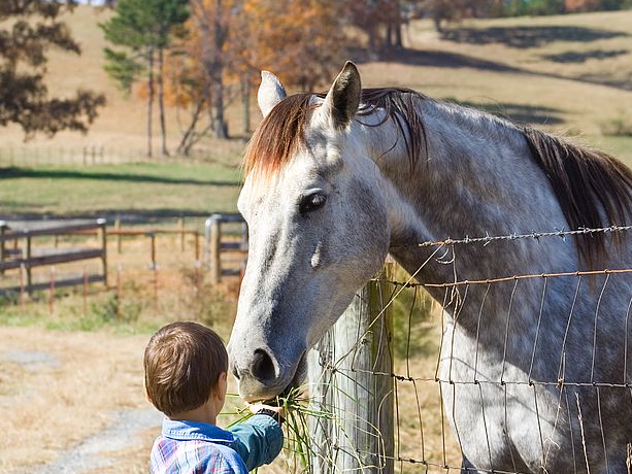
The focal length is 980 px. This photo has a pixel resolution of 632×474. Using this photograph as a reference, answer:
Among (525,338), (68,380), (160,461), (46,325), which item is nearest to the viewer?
(160,461)

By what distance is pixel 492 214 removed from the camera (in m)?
3.24

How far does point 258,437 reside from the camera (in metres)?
2.80

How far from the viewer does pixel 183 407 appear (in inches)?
101

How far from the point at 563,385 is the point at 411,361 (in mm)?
6918

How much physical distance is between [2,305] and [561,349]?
1328cm

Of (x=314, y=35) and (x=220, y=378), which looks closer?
(x=220, y=378)

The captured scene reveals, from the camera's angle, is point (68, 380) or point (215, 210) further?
point (215, 210)

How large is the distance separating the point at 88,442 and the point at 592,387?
598cm

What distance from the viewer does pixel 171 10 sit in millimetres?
41946

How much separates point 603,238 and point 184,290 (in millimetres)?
11638

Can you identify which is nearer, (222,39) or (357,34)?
(222,39)

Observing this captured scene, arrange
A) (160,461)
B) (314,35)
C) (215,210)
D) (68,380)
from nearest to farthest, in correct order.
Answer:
(160,461) → (68,380) → (215,210) → (314,35)

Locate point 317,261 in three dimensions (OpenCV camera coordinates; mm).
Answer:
(3, 71, 2870)

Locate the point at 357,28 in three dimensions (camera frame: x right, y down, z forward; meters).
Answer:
(2.54, -12.82, 60.37)

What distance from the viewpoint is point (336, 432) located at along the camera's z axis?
141 inches

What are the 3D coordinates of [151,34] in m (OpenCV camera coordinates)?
(-7.21, -8.86, 43.28)

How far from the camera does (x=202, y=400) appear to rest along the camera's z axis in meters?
2.56

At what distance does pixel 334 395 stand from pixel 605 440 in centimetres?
98

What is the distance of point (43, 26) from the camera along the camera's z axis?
38019mm

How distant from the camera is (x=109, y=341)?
1275cm

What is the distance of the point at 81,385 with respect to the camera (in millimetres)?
10093

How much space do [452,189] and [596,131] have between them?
40944mm
